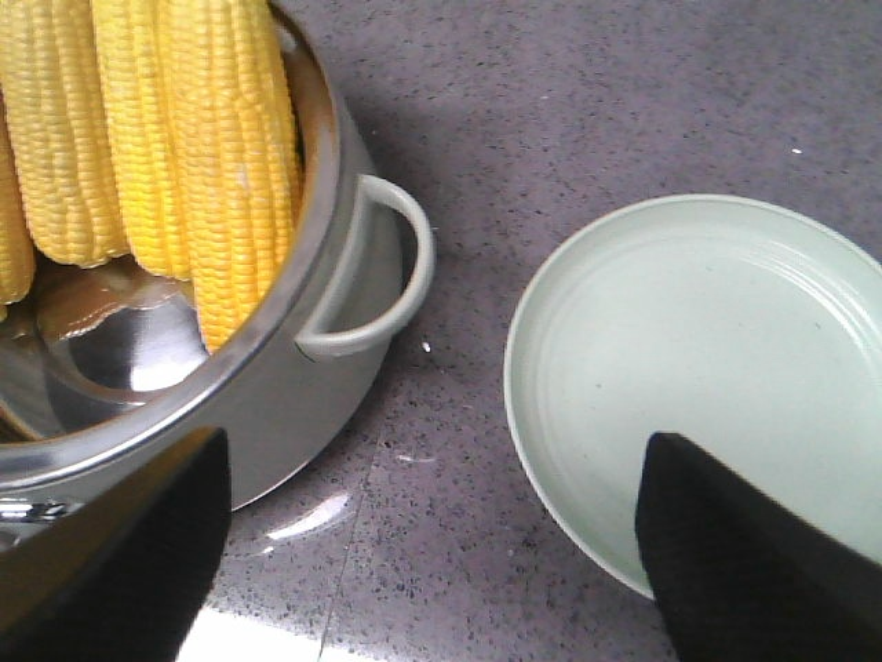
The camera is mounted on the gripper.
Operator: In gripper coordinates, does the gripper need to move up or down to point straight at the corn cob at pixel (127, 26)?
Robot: up
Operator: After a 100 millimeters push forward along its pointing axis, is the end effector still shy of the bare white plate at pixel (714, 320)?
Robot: yep
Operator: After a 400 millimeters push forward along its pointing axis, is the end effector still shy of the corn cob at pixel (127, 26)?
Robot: nope
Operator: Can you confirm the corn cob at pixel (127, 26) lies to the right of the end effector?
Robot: nope
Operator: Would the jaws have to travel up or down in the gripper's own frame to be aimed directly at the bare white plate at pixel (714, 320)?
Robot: down
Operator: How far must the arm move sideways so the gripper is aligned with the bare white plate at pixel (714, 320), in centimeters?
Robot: 13.7 centimeters to the right
